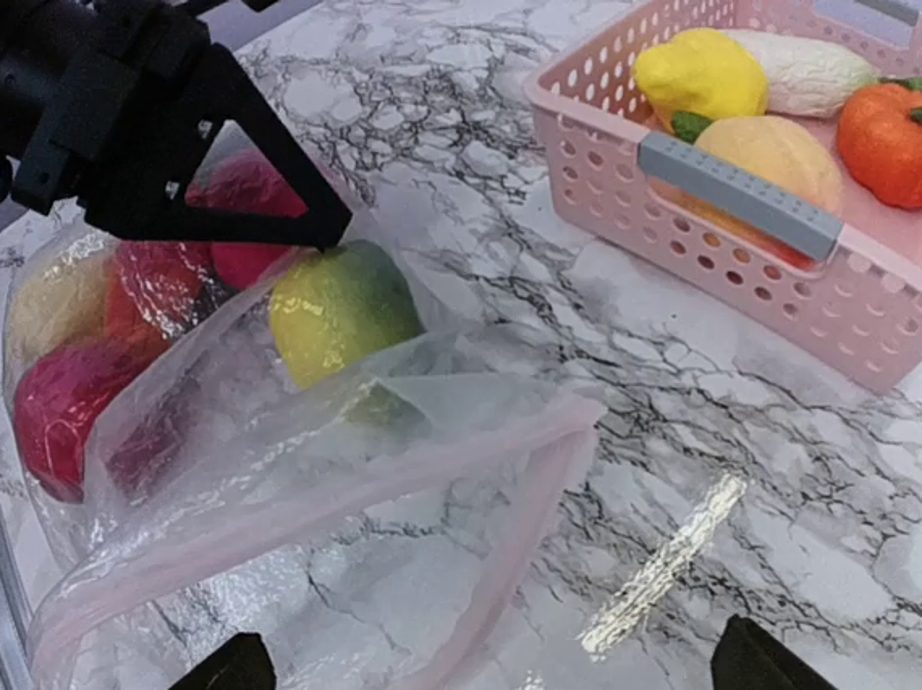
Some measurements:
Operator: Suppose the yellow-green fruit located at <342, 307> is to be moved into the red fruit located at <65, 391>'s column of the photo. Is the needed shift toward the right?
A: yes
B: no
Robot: B
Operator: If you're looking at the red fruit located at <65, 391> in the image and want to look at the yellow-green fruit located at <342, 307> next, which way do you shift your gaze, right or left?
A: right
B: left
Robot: A
